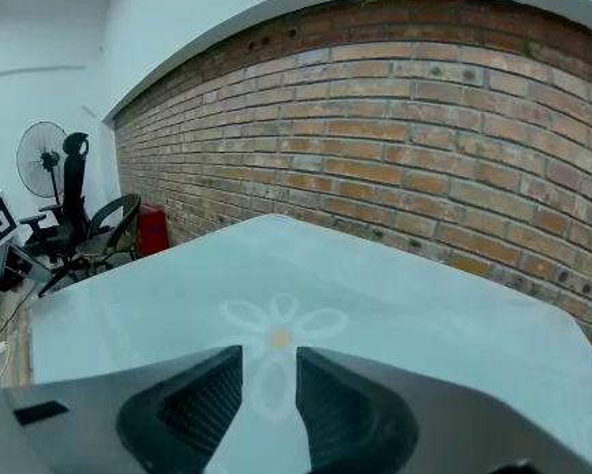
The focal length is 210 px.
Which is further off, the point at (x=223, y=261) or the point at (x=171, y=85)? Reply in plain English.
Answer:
In this photo, of the point at (x=223, y=261) and the point at (x=171, y=85), the more distant one is the point at (x=171, y=85).
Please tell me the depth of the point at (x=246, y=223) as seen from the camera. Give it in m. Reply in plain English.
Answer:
The point at (x=246, y=223) has a depth from the camera of 0.531 m.
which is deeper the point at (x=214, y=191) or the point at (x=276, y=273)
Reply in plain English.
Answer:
Depth comparison of the point at (x=214, y=191) and the point at (x=276, y=273): the farther is the point at (x=214, y=191).
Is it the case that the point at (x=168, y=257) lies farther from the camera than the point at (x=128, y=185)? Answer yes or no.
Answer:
No.
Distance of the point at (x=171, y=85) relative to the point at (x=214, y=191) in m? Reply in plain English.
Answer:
The distance of the point at (x=214, y=191) from the point at (x=171, y=85) is about 0.783 m.
